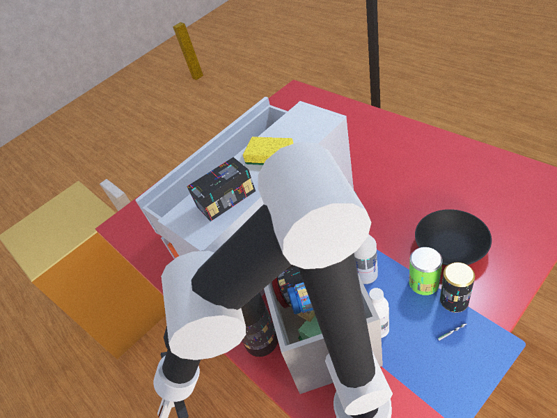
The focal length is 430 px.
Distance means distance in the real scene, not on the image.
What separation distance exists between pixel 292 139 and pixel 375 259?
366 millimetres

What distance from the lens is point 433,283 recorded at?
1.04 metres

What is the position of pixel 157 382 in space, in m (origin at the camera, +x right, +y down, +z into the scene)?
(-0.171, 0.246, 0.611)

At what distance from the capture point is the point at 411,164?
55.27 inches

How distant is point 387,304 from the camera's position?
3.157 ft

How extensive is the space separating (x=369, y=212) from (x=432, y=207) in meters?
0.18

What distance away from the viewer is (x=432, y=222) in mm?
1198

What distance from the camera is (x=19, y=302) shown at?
7.757ft

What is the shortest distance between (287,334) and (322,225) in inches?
29.15

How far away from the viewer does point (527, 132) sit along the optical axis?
247.2 centimetres

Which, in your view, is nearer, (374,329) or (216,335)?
(216,335)

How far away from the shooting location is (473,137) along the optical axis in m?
2.53

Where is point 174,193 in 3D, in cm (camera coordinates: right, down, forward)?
(-28.1, -4.2, 116.6)

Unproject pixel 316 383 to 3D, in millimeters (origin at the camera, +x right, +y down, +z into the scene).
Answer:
(85, 390, 965)

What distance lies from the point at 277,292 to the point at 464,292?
423 mm

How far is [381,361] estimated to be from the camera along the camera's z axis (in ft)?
3.18

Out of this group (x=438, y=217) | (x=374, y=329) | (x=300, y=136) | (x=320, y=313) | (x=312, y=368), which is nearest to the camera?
(x=320, y=313)

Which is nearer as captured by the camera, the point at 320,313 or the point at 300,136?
the point at 320,313

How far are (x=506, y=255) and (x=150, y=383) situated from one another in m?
1.53

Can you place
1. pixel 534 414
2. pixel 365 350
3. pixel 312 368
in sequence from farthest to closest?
pixel 534 414, pixel 312 368, pixel 365 350

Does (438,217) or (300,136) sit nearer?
(300,136)

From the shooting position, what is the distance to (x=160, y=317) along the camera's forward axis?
6.874 ft

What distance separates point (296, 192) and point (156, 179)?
2.59 meters
